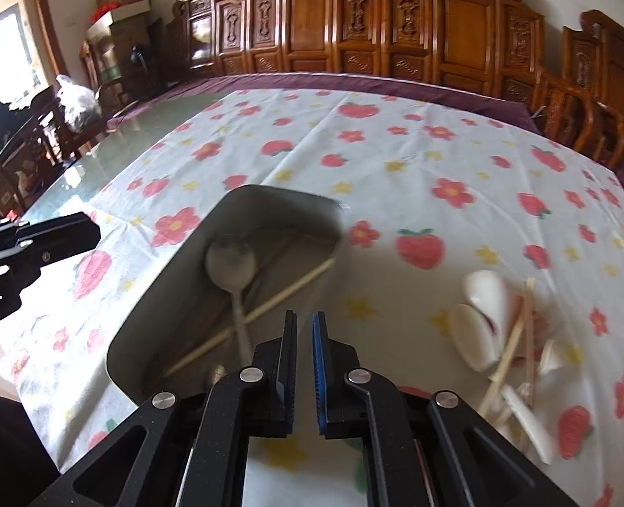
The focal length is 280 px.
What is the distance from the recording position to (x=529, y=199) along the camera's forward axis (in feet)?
0.96

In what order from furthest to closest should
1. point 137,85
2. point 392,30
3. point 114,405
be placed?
1. point 137,85
2. point 392,30
3. point 114,405

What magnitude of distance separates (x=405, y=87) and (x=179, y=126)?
2.656 feet

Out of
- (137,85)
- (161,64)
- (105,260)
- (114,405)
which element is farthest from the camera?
(161,64)

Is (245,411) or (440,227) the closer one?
(245,411)

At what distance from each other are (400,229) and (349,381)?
22.4cm

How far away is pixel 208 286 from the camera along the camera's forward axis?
0.828 ft

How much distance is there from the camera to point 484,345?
18.1 cm

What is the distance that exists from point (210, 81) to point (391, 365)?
1632mm

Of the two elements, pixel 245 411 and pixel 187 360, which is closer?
pixel 245 411

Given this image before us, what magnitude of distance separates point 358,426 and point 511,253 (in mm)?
268

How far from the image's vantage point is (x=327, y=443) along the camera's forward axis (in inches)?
6.28

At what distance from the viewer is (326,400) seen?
74 millimetres

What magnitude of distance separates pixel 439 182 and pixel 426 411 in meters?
0.32

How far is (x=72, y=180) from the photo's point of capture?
492 millimetres

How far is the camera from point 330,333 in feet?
0.70

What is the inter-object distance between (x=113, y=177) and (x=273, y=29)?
1.16 meters

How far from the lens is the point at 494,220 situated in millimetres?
274

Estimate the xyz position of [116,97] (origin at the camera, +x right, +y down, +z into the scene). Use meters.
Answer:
(-1.165, -0.939, 1.190)

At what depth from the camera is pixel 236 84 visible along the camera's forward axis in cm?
111.6

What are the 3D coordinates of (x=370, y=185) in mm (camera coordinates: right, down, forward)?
(71, -81, 327)

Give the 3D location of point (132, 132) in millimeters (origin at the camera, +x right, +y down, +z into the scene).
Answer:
(-492, -333, 606)
